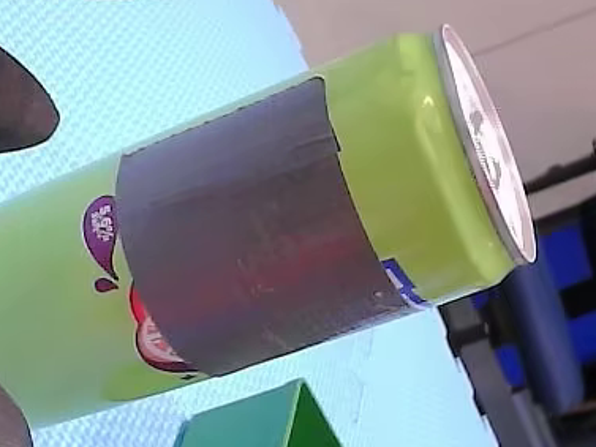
Pixel [373, 375] appears at a camera distance of 561 millimetres.
In camera coordinates, pixel [182, 13] has a depth of 499 millimetres.
Measured from the camera, pixel [557, 29] is 2304 millimetres away.
